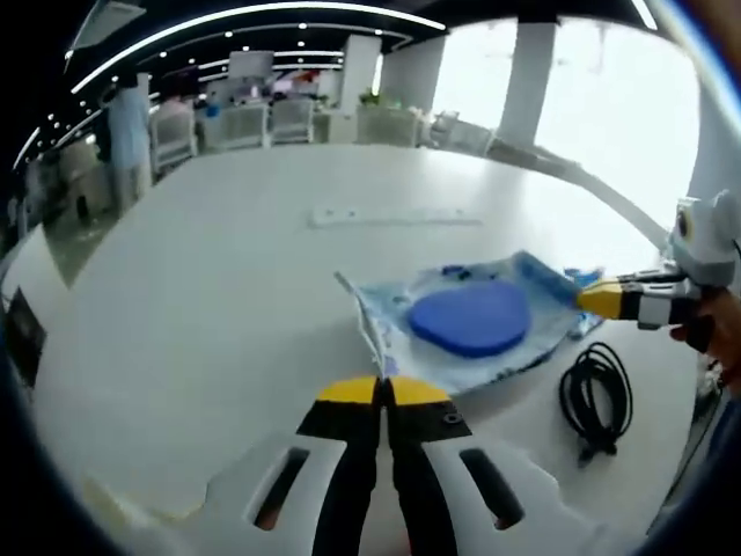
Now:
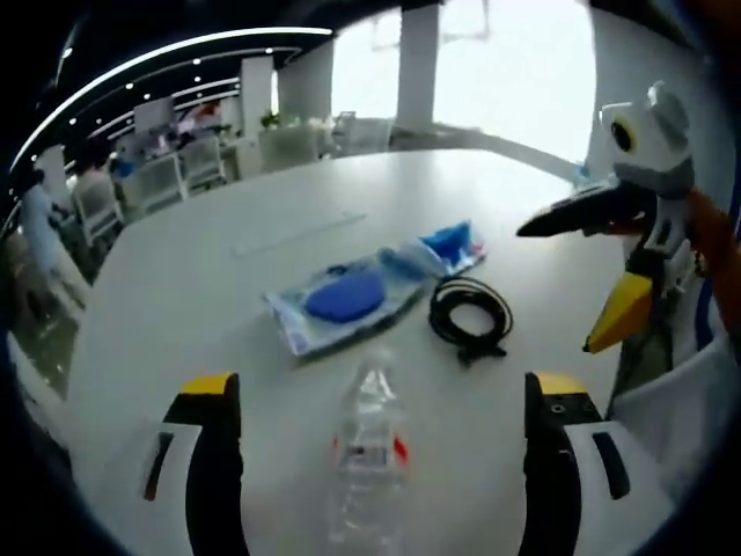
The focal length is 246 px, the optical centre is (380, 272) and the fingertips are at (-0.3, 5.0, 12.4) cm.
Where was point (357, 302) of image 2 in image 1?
[491, 328]
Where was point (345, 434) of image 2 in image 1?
out of view
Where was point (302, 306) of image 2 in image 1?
[403, 318]
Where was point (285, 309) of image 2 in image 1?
[376, 318]
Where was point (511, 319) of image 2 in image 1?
[629, 417]
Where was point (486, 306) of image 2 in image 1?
[611, 390]
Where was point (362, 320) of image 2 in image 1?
[503, 358]
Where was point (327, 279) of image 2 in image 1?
[439, 283]
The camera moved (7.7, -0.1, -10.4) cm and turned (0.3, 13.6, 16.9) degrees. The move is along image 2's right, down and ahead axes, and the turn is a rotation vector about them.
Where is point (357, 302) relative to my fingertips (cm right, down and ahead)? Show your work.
Match in image 1: (491, 328)
Lens distortion: too large to triangulate
Estimated depth ≈ 29.9 cm
Right of the camera ≈ -2.8 cm
Down from the camera ≈ 3.8 cm
Offset = (right, down, depth) − fingertips = (-2.8, 3.8, 29.9) − (-0.3, 5.0, 12.4) = (-2.5, -1.2, 17.5) cm
Would closing now pinch that exact spot? no
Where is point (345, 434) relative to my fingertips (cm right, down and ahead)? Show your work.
Match in image 1: out of view, so can't triangulate
Estimated depth ≈ 14.2 cm
Right of the camera ≈ -2.4 cm
Down from the camera ≈ 11.3 cm
Offset = (right, down, depth) − fingertips = (-2.4, 11.3, 14.2) − (-0.3, 5.0, 12.4) = (-2.1, 6.3, 1.8) cm
Would closing now pinch that exact spot? no
